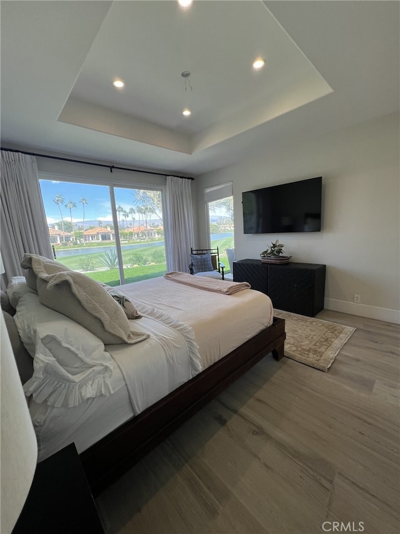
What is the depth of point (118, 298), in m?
1.698
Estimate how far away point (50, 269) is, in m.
1.450
